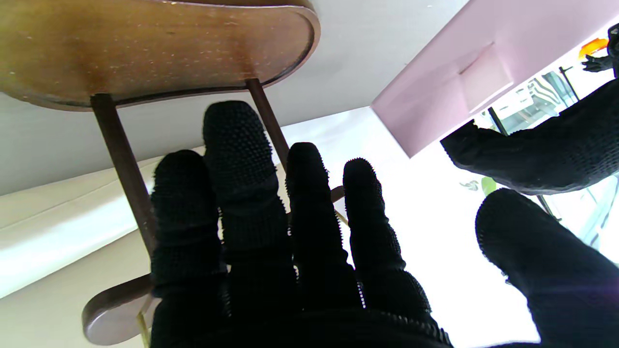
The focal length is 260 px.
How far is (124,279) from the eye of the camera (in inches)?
13.30

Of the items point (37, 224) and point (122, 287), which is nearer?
point (122, 287)

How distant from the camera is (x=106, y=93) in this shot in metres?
0.205

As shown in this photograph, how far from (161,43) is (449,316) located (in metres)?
0.667

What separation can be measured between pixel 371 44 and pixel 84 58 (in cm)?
29.1

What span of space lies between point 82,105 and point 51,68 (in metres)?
0.048

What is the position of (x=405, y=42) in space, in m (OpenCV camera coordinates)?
(0.129, -0.186, 0.381)

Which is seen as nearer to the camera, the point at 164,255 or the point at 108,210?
the point at 164,255

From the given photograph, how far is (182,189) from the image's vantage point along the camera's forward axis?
3.15 inches

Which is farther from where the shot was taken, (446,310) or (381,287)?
(446,310)

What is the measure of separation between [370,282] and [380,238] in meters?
0.018

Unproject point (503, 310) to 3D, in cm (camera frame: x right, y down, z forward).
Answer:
(45.5, 33.9, 63.6)

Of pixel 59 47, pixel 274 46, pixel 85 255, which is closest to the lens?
pixel 59 47

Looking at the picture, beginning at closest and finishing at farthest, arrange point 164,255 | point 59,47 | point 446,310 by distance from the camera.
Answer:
1. point 164,255
2. point 59,47
3. point 446,310

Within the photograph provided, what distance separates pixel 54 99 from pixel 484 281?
0.824 m

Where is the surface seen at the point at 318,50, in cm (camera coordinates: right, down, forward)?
(0.3, -13.4, 29.0)

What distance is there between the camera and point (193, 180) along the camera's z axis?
8.2 cm

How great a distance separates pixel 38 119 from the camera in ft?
0.721

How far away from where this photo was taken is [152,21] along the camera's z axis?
16.1cm

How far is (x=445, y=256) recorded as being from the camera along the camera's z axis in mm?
616

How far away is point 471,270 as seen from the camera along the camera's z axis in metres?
0.638

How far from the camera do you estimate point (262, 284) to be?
7.8 centimetres

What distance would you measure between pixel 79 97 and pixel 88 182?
204 mm
